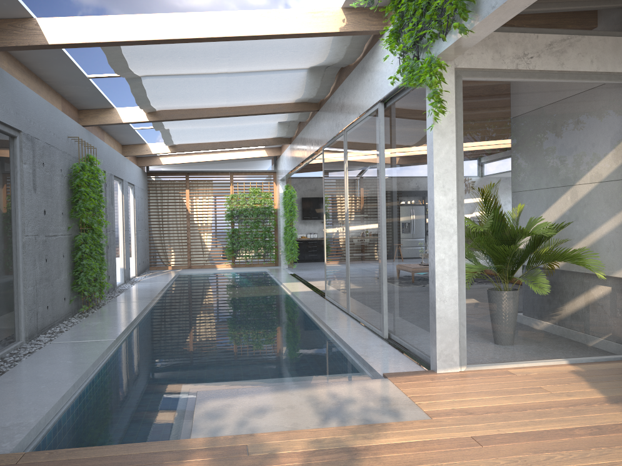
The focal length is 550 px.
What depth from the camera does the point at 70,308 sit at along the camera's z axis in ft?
27.5

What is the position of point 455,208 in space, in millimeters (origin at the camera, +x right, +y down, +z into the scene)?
(1258, -215, 4822)

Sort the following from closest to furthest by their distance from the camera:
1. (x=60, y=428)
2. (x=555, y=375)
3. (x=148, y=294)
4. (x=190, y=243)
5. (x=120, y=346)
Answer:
1. (x=60, y=428)
2. (x=555, y=375)
3. (x=120, y=346)
4. (x=148, y=294)
5. (x=190, y=243)

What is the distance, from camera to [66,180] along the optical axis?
830 centimetres

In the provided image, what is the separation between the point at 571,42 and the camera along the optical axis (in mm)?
4981

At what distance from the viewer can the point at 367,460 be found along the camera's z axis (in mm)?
3076

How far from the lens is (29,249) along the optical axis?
21.8ft

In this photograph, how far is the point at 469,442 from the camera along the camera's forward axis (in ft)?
10.8

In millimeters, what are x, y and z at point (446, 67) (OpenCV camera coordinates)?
(1113, -1362, 4564)

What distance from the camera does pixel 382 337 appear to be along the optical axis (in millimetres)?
6454

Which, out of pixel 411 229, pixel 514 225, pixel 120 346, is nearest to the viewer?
pixel 514 225

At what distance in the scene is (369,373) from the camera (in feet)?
17.0

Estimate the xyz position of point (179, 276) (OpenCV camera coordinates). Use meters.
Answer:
(-3.75, 1.23, 15.76)

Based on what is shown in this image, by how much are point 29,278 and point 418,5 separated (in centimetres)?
529

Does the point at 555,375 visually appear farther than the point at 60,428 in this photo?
Yes

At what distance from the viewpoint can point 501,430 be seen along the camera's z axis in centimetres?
346

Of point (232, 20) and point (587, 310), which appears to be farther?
point (232, 20)

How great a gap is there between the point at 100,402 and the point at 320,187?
16012 millimetres

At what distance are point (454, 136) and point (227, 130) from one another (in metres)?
8.58

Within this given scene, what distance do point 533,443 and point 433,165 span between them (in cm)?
240

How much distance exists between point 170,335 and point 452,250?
4033mm

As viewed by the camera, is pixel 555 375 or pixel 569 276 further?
pixel 569 276

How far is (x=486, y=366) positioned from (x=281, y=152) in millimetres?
12491
